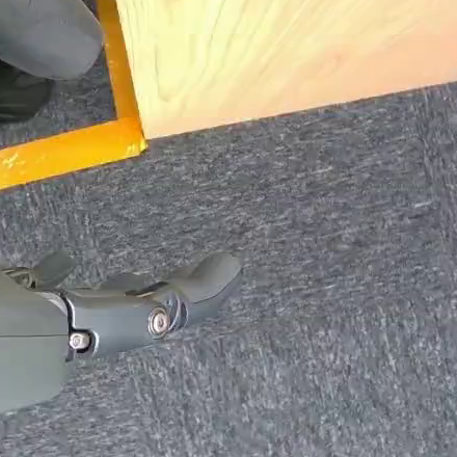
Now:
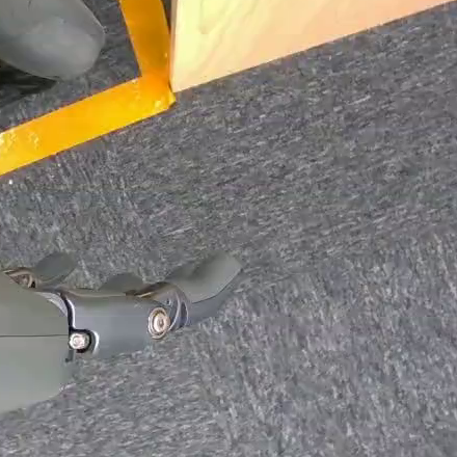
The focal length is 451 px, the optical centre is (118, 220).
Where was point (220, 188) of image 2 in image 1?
[181, 237]
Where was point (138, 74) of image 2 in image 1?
[114, 117]
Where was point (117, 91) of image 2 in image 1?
[92, 131]
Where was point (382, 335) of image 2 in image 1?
[321, 399]
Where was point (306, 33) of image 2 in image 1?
[273, 104]
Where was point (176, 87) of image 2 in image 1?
[148, 135]
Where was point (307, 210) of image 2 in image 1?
[262, 269]
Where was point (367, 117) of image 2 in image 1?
[327, 187]
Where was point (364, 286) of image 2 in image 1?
[308, 348]
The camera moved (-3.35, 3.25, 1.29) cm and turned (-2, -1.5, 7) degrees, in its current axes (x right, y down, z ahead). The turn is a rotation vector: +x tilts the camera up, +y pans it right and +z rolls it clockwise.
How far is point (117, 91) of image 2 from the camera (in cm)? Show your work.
In image 1: (92, 131)
Lens distortion: small
Without the rotation = (92, 131) rotated by (2, 1.5, -7) degrees = (92, 118)
Disparity in y = 118 - 91 = 27 px
Pixels from centre = 118 - 220 = -102 px
Depth = (focal length · move down - pixels from centre · move ahead) / disparity = (451 · 3.25 - (-102) · 1.29) / 27 = (1465.75 - (-131.58)) / 27 = 1597.33 / 27 = 59.2 cm
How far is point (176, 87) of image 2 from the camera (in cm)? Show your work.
In image 1: (148, 135)
Lens distortion: small
Without the rotation = (148, 135) rotated by (2, 1.5, -7) degrees = (148, 115)
Disparity in x = 148 - 176 = -28 px
Pixels from centre = 148 - 118 = 30 px
Depth = (focal length · move right - pixels from centre · move ahead) / disparity = (451 · (-3.35) - 30 · 1.29) / (-28) = (-1510.85 - 38.7) / (-28) = -1549.55 / (-28) = 55.3 cm
